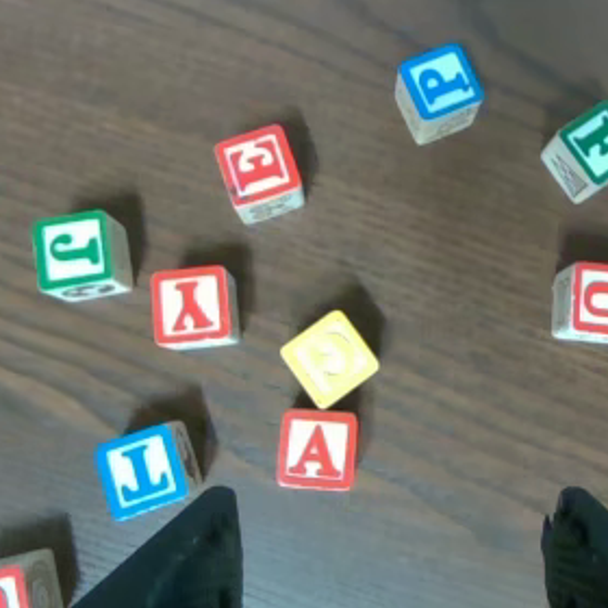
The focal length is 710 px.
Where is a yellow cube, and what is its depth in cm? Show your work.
Location: (328, 357)
Endpoints: (309, 330), (352, 390)
Span in the image = √((352 − 309)² + (390 − 330)²) = 74 px
True span ≈ 3.0 cm
Depth = focal length × true span ÷ span in the image = 710 × 3.0 ÷ 74 = 28.8 cm
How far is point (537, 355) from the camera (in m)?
0.32
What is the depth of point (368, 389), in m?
0.32
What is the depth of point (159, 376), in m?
0.31
